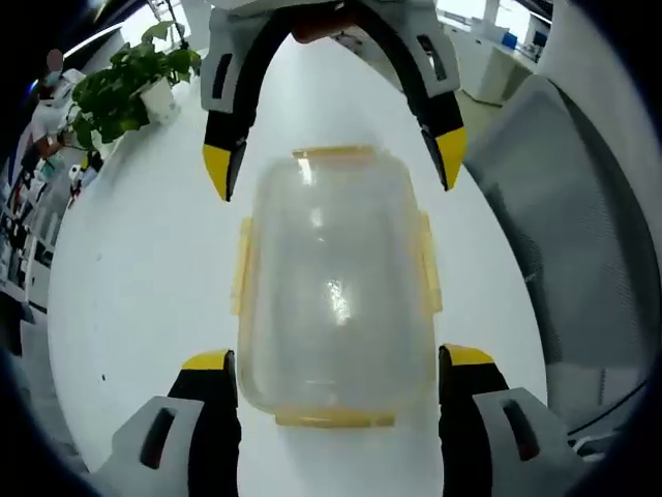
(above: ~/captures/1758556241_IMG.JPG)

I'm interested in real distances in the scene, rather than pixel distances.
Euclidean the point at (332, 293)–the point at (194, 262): 154mm
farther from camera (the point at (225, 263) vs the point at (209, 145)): the point at (225, 263)
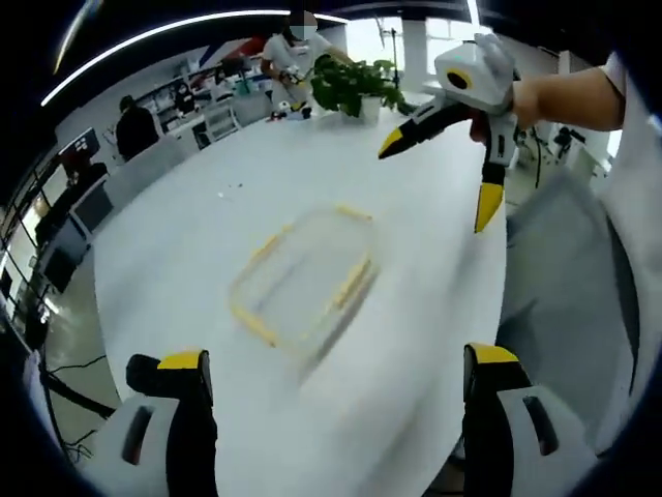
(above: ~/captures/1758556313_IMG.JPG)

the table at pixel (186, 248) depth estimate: 370mm
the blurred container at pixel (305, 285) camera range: 293mm
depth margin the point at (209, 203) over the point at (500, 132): 325mm
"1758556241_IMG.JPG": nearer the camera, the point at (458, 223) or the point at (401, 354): the point at (401, 354)
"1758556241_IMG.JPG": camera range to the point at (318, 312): 181mm
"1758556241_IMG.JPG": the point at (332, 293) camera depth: 188mm
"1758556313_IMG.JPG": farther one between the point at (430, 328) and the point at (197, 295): the point at (197, 295)
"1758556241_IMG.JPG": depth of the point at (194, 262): 203mm
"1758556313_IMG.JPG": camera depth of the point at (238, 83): 2852mm
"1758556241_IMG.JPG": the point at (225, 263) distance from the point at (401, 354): 186mm
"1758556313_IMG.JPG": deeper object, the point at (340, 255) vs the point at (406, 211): the point at (406, 211)
